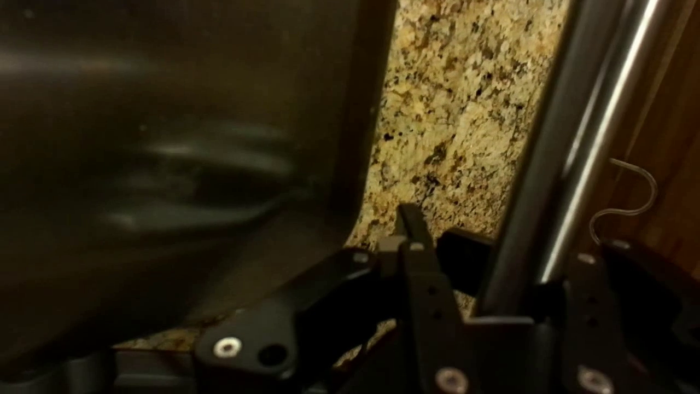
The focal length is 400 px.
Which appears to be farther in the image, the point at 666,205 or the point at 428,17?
the point at 666,205

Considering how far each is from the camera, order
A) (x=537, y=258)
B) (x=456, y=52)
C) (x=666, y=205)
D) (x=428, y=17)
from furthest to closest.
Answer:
1. (x=666, y=205)
2. (x=456, y=52)
3. (x=428, y=17)
4. (x=537, y=258)

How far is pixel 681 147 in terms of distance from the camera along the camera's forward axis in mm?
395

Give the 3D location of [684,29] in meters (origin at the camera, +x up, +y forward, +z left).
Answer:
(0.162, 0.385, -0.319)

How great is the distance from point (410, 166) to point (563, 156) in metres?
0.256

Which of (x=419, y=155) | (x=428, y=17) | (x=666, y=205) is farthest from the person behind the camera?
(x=666, y=205)

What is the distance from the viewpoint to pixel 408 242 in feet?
0.441

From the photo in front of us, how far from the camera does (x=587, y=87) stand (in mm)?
94

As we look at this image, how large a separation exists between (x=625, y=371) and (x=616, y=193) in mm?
455

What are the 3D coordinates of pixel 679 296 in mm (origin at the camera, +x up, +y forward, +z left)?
(-25, 101, -82)

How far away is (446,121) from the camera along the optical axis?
1.167 ft

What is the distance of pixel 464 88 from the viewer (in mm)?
351

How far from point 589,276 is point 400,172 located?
0.246m

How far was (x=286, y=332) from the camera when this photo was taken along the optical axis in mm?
90

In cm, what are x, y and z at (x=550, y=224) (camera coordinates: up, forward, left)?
(-0.7, 10.2, -5.0)

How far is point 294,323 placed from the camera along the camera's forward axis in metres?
0.093

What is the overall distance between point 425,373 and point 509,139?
0.386m

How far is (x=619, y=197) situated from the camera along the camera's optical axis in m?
0.447

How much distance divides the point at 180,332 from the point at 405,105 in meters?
0.245

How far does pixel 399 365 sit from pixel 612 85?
80 millimetres

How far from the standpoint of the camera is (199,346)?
0.273 ft

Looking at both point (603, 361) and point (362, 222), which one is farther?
point (362, 222)
